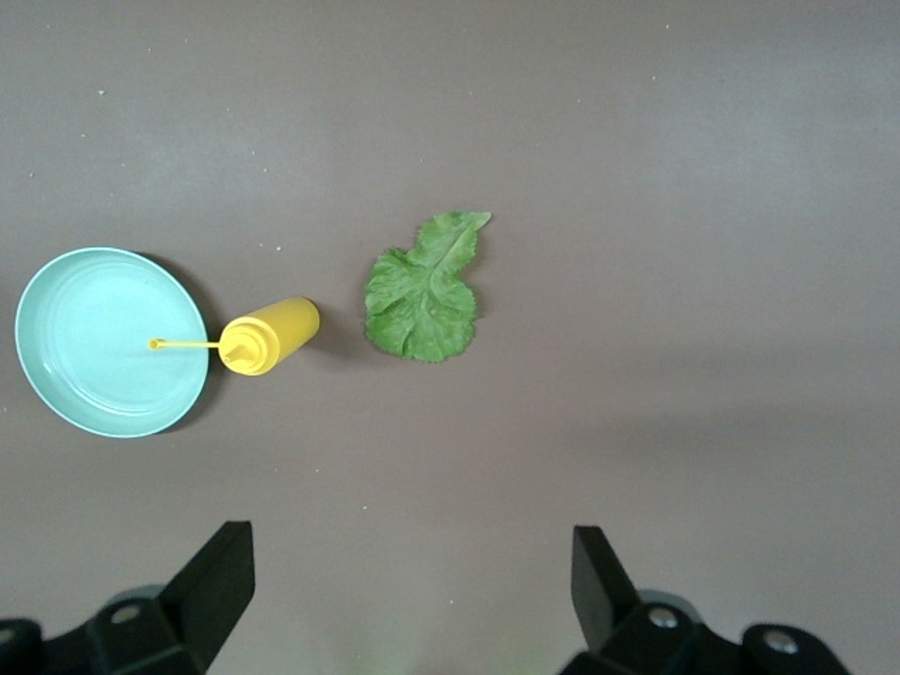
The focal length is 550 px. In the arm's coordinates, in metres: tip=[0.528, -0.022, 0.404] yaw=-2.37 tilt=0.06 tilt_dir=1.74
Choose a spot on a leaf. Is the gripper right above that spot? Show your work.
Leaf: at (419, 305)
Where the gripper would land: (452, 333)
Offset right in the image ≈ -0.032 m
Offset up in the image ≈ 0.030 m
Image right, in the arm's axes = (cos(yaw), sin(yaw)) = (cos(-2.37), sin(-2.37)) = (-0.717, -0.697)
Image up, in the arm's axes = (-sin(yaw), cos(yaw)) = (0.697, -0.717)
Move = offset right * image right + offset up * image up = -0.032 * (-0.717, -0.697) + 0.030 * (0.697, -0.717) = (0.044, 0.001) m
New position = tip + move = (0.528, -0.022) + (0.044, 0.001) = (0.572, -0.021) m
Length of the move = sqrt(0.044^2 + 0.001^2) = 0.044 m
Lined up (within 0.02 m)? 0.044 >= 0.02, so no
